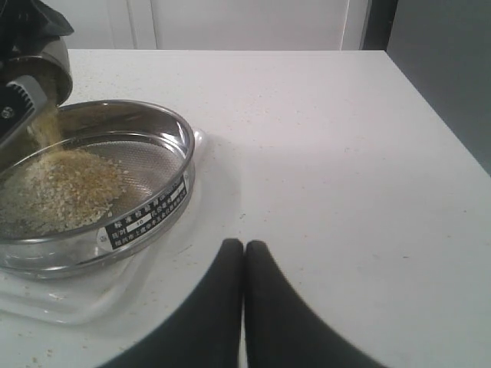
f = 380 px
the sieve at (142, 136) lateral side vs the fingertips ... Left
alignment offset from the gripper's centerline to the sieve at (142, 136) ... Left: 0.112 m, down: 0.045 m
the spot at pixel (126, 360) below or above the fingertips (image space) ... Below
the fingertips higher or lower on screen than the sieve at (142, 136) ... Lower
